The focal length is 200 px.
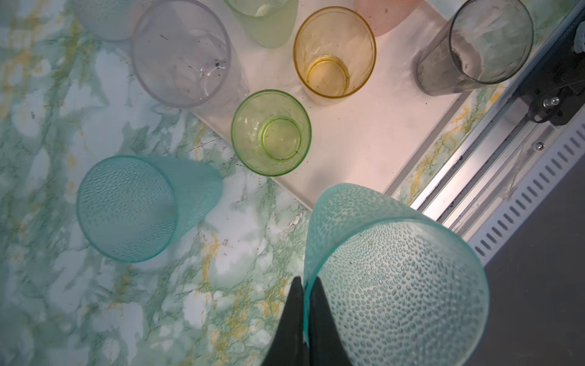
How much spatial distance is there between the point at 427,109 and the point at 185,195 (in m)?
0.29

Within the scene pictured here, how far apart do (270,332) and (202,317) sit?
9.7cm

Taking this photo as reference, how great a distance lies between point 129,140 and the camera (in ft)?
0.88

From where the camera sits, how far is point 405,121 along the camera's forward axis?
262 millimetres

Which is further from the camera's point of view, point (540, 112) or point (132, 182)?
point (540, 112)

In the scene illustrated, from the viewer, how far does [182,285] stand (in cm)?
28.3

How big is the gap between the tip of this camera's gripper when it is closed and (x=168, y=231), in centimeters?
12.5

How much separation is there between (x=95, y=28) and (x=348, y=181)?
287 mm

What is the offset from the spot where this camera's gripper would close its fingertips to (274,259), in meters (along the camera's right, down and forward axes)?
(-0.040, 0.064, 0.186)

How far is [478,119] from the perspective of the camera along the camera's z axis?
26.5cm

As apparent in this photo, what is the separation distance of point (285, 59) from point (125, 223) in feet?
0.74

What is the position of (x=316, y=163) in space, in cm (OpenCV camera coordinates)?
(1.5, -0.8, 26.7)

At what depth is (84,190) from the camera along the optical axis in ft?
0.52

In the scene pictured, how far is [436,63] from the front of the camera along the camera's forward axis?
0.21 m

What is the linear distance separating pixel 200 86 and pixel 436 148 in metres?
0.31

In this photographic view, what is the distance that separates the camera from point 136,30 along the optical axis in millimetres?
171

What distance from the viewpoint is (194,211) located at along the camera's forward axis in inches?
7.32

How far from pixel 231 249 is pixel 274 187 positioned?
10.0cm

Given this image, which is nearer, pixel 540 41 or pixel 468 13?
pixel 468 13

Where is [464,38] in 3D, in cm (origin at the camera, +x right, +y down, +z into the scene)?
(18.9, -14.5, 24.3)

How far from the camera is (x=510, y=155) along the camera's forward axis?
0.27m

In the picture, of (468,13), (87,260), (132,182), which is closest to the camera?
(132,182)

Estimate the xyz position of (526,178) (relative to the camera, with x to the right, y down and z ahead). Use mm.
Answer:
(289, 13, 267)

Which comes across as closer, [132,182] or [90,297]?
[132,182]

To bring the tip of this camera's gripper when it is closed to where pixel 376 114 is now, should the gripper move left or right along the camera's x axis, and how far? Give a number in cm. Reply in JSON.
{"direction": "right", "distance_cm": 9.2}

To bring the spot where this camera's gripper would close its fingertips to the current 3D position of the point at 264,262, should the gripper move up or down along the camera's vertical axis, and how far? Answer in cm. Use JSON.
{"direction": "down", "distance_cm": 6.8}

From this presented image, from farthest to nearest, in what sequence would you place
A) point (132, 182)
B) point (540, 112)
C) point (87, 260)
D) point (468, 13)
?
1. point (87, 260)
2. point (540, 112)
3. point (468, 13)
4. point (132, 182)
